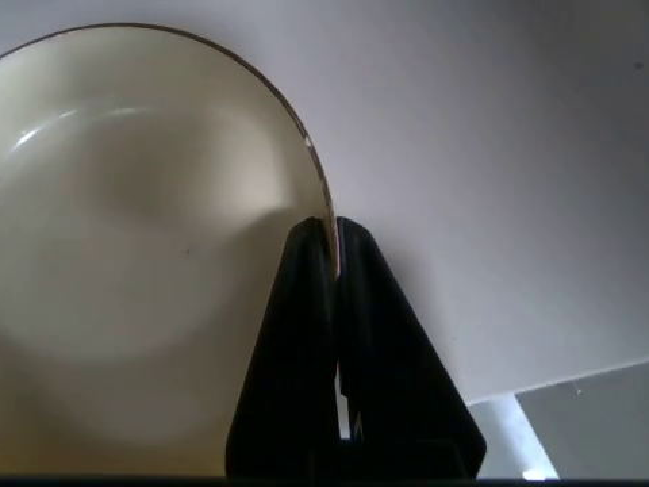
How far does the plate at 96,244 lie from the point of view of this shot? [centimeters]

15.2

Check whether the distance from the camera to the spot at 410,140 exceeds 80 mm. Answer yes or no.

yes

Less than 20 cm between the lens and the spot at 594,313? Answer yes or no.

yes

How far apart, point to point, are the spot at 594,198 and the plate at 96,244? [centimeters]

16.0

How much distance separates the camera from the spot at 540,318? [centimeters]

12.6

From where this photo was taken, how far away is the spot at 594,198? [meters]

0.132

